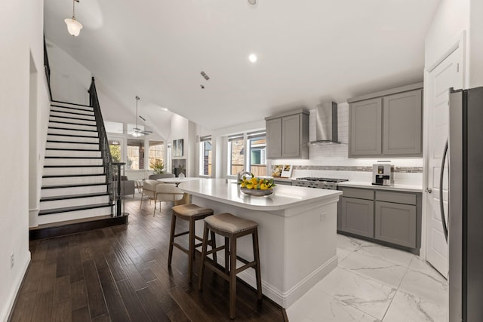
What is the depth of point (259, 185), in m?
2.004
